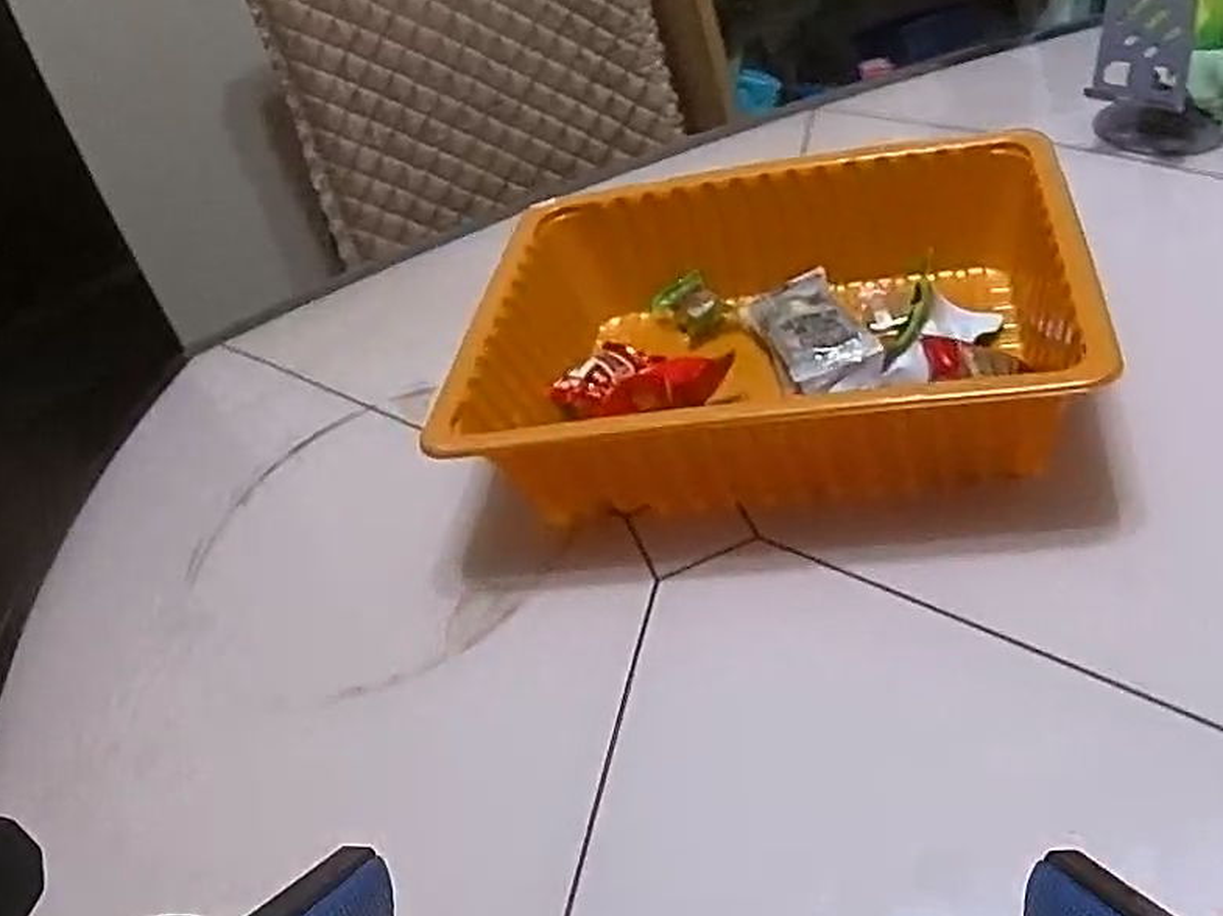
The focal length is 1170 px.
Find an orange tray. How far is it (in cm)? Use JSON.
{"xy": [985, 209], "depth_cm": 55.9}
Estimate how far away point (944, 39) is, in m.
1.410
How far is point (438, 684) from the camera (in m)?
0.463
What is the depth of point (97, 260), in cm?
278.3
